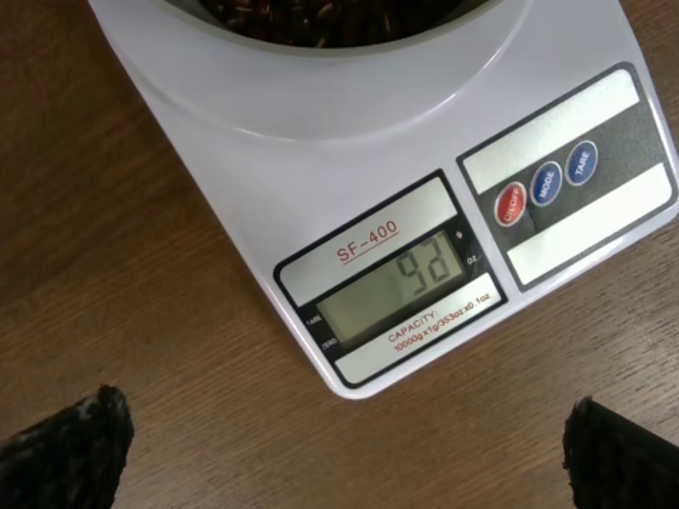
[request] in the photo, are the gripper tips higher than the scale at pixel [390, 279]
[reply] No.
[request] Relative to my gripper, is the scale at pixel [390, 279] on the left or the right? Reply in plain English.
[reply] The scale? right.
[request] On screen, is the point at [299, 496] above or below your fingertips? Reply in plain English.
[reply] In the image, the point at [299, 496] is below the fingertips.
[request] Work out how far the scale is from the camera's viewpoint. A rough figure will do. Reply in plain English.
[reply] I'd estimate 165 mm.
